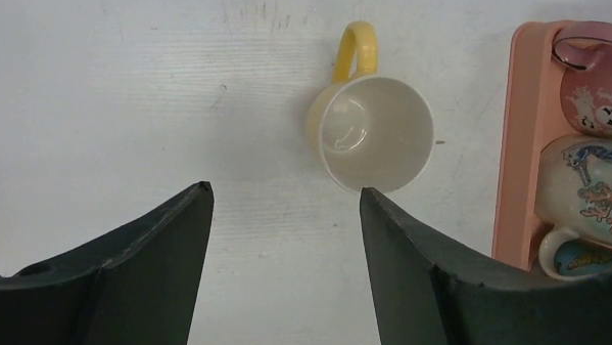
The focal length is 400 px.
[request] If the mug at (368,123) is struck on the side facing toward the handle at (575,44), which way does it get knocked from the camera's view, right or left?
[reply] left
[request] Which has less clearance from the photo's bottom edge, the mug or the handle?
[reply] the mug
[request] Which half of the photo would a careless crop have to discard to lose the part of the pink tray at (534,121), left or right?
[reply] right
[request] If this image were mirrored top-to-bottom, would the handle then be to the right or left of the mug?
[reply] right
